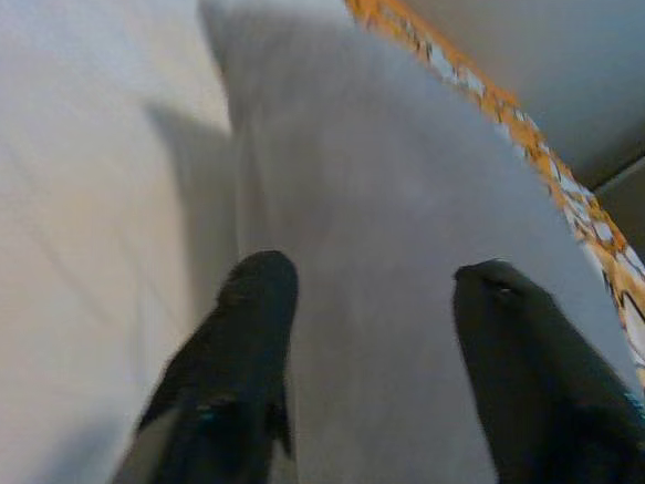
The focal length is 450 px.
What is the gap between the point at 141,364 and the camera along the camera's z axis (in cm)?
22.5

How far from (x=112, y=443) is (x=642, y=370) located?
68.2 cm

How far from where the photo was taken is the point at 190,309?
10.19 inches

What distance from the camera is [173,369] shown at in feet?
0.225

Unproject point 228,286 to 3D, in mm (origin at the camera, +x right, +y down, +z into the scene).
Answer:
(-18, 8, 87)

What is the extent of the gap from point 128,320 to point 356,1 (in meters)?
0.891

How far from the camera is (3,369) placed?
0.190 m

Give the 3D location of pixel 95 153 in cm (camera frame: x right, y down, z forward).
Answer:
(-14.0, -5.4, 28.7)

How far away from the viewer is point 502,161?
0.724ft

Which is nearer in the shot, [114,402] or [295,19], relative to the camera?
[114,402]

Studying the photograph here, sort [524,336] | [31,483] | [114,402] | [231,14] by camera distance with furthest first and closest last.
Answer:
[231,14]
[114,402]
[31,483]
[524,336]

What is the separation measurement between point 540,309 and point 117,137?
298 mm

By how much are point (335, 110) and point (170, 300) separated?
138 millimetres

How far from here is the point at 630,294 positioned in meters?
0.813

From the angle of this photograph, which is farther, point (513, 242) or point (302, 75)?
point (302, 75)

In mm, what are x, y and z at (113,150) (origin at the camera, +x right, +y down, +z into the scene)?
(-134, -59, 298)

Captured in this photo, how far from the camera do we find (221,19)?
0.323 metres

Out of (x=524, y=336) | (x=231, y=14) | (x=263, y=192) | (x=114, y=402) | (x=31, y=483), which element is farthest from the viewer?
(x=231, y=14)

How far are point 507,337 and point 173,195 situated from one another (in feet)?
0.869

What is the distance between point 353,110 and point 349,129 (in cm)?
1.3

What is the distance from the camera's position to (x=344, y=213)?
8.27 inches

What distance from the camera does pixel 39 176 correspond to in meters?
0.253

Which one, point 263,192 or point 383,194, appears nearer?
point 383,194
